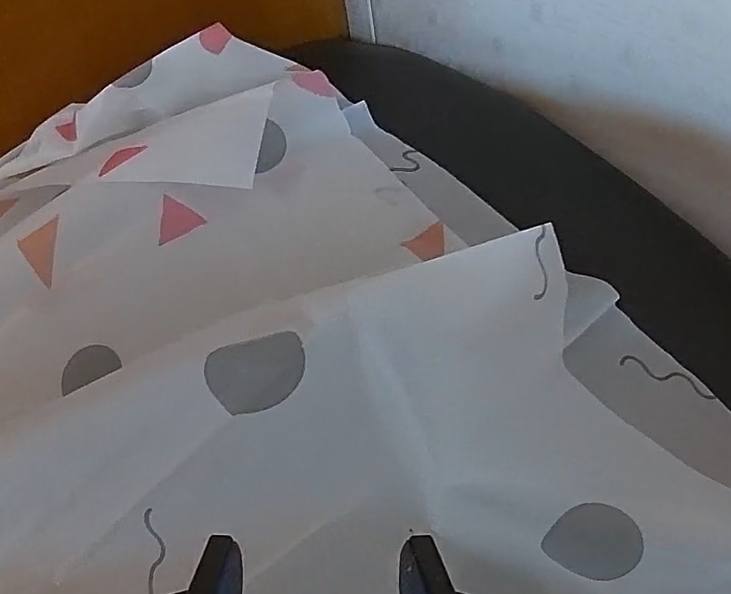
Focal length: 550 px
how far between the point at (190, 375) and the point at (377, 0)
In inches, please. Reply in plain English. Answer: 14.5 in
Which has the larger distance to the camera, the point at (674, 557) or the point at (46, 474)? Reply in plain English. Answer: I'd go with the point at (46, 474).
depth from camera for the point at (300, 80)
In inches, please. Reply in plain English. Answer: Around 11.0 in.
If I'm looking through this camera, how far away is the point at (328, 525) (inches)? Reply in plain English. Answer: Somewhere near 6.6 in.
Which of the point at (530, 514) or the point at (377, 0) is the shorter distance from the camera? Reply in plain English. Answer: The closer one is the point at (530, 514).
Give the depth of the point at (190, 375) relative to the camera. In inches, please. Reply in plain English. Answer: 6.0 in, roughly.
Let me check the distance from the point at (46, 474) to the point at (530, 514). In inches, please. Reply in plain English. Answer: About 6.1 in apart.
